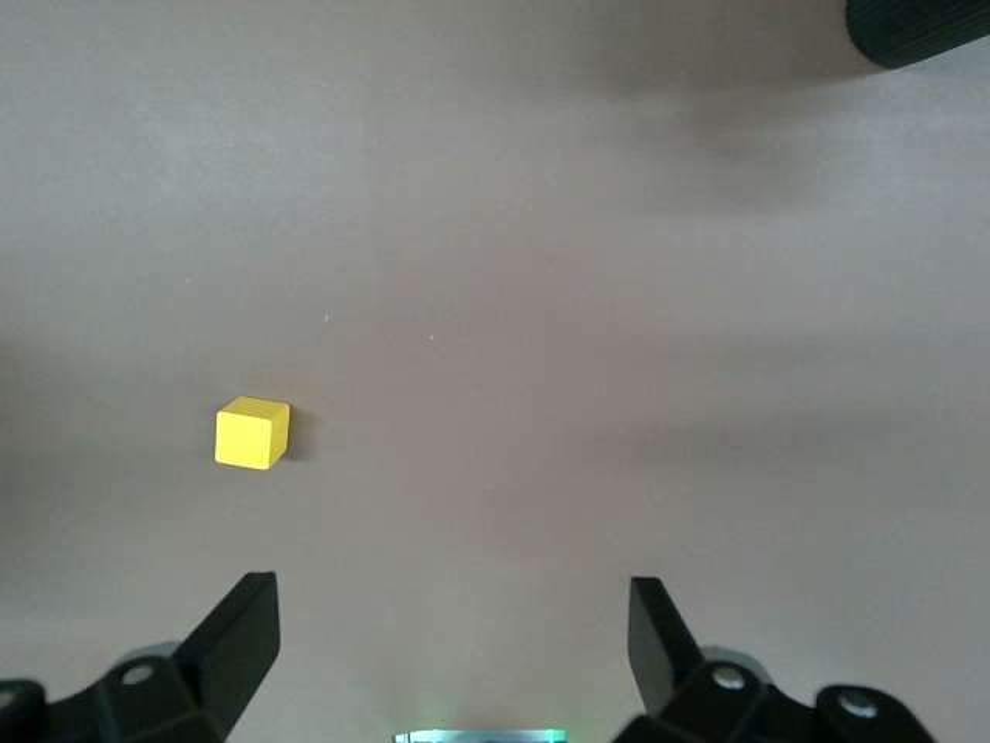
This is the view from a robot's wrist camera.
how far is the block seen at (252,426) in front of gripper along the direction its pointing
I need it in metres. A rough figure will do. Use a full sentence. The approach-axis offset between the TCP and the block seen at (252,426) is 0.37 m.
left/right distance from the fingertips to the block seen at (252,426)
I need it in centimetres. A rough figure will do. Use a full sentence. The left/right displacement of the block seen at (252,426) relative to the tool tip is 20 cm left.
